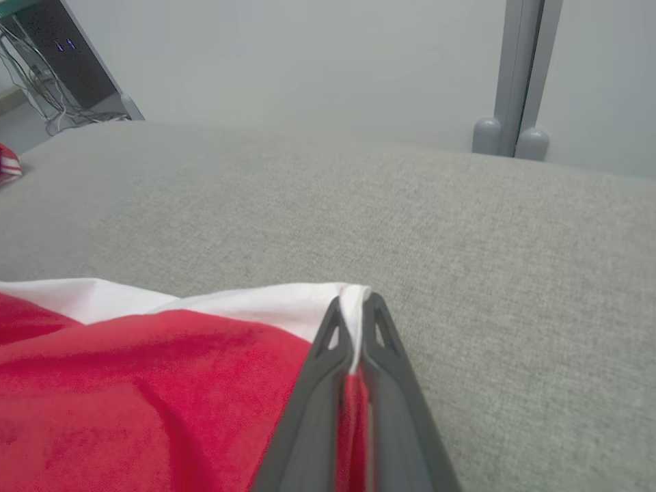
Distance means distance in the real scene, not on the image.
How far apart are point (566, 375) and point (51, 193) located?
15.91 inches

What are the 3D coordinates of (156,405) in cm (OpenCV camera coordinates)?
(-6.1, 5.7, 11.9)

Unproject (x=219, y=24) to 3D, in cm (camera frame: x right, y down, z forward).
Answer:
(-19.5, -39.7, 64.5)

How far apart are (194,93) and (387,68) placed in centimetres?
50.4

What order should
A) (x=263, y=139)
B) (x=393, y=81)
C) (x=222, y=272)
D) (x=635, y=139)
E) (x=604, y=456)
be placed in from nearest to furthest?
(x=604, y=456) < (x=222, y=272) < (x=263, y=139) < (x=635, y=139) < (x=393, y=81)

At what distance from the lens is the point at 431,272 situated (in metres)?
0.154

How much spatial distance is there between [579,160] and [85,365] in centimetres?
55.1

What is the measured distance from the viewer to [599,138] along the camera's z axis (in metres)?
0.406

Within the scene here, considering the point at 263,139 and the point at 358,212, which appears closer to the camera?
the point at 358,212

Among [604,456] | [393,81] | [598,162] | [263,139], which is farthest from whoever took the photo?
[393,81]

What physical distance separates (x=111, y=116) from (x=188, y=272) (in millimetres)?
1825

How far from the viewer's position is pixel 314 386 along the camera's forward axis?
0.068 meters

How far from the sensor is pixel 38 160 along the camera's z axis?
15.99 inches

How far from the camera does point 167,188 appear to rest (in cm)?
27.0

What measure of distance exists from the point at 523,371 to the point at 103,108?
2177 millimetres

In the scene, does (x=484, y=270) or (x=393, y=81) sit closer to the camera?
(x=484, y=270)

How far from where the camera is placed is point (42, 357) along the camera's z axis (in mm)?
138

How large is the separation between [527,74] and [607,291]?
0.404 meters

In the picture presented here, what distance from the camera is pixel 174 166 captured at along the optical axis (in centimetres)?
30.2

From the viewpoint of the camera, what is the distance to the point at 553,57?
1.259 feet

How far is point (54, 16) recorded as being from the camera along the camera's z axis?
1.693 metres

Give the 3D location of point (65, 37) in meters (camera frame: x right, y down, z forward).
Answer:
(-1.274, -1.015, 1.751)

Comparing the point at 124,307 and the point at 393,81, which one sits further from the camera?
the point at 393,81
